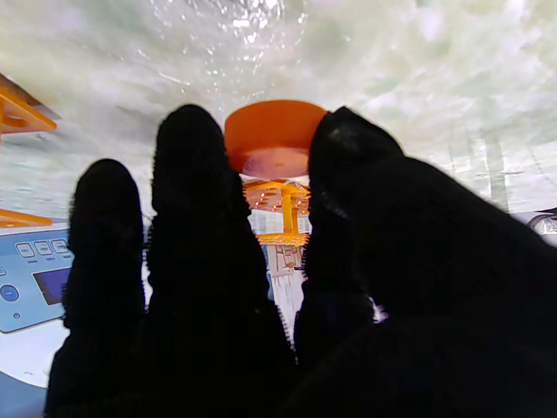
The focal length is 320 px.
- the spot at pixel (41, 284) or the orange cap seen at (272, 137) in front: The orange cap seen at (272, 137).
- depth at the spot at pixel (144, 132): 17.3 cm.
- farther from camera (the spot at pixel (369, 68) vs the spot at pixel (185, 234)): The spot at pixel (369, 68).
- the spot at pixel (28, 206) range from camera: 34.4 cm.
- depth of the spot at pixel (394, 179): 6.8 cm.
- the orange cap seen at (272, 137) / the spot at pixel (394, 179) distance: 4.4 cm.
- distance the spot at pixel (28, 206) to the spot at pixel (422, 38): 41.7 cm.
